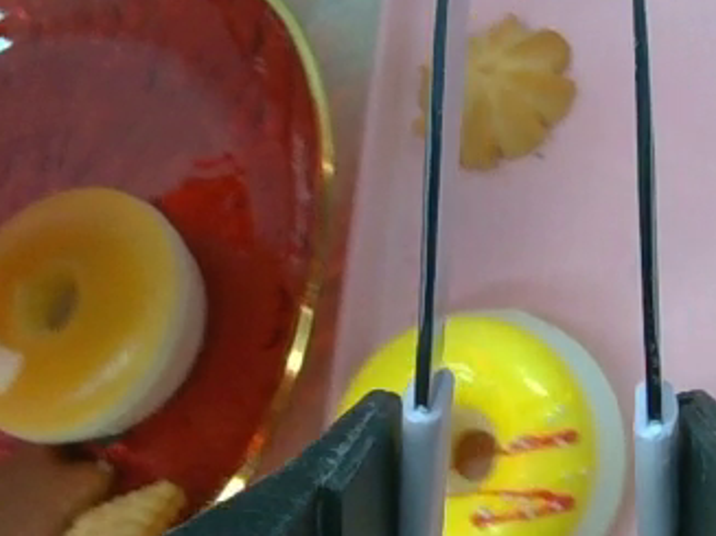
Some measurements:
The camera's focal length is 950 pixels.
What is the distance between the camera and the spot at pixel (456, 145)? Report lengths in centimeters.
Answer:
About 25.5 centimeters
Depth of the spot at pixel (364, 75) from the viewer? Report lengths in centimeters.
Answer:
About 28.1 centimeters
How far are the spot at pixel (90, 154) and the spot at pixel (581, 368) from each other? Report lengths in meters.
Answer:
About 0.177 meters
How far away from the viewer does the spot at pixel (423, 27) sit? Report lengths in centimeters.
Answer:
About 27.4 centimeters
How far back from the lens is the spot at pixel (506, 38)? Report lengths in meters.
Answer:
About 0.255 meters
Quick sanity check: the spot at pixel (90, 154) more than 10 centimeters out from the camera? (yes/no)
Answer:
Yes
